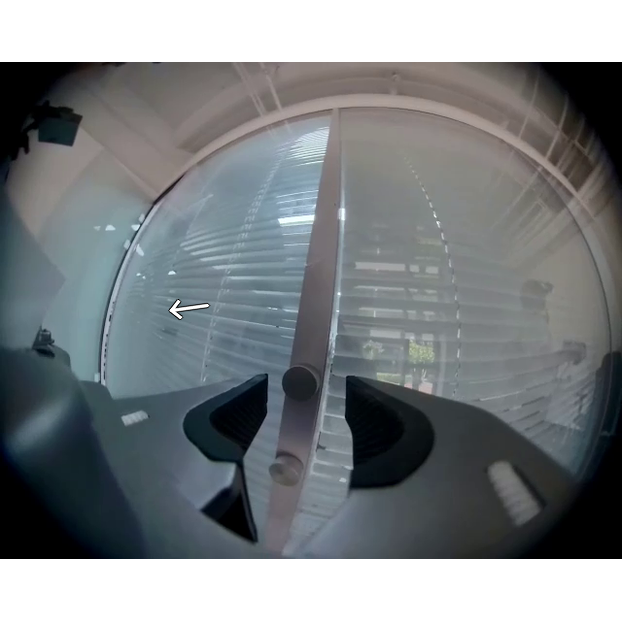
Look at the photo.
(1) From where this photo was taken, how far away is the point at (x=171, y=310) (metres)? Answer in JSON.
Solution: {"estimate_m": 0.254}
